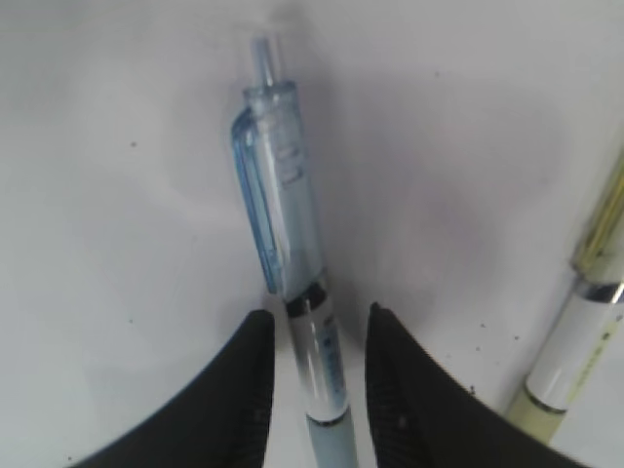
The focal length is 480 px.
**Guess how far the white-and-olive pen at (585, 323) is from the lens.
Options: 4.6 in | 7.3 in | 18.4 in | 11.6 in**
4.6 in

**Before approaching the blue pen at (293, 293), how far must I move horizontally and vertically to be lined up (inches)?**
0.3 in left, 0.6 in up

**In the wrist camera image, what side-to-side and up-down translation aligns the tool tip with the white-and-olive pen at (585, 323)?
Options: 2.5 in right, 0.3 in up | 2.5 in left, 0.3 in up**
2.5 in right, 0.3 in up

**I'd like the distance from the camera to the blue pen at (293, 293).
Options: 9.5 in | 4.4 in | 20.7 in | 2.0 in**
4.4 in

